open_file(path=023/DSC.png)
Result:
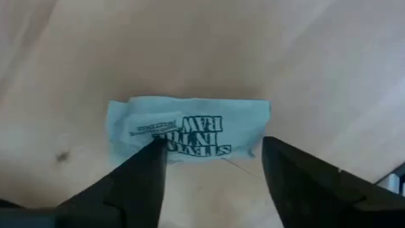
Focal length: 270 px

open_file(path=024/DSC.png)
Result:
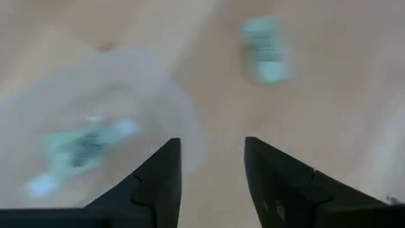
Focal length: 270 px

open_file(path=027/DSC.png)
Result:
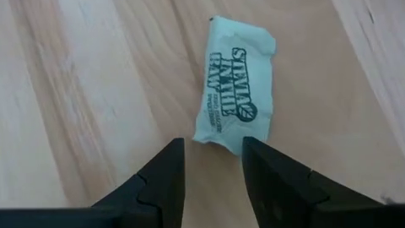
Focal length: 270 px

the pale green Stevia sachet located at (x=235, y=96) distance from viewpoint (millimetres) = 119
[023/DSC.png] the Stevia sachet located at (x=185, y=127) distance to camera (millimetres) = 103
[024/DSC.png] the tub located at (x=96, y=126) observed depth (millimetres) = 201
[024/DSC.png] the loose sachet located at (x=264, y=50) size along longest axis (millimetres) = 62
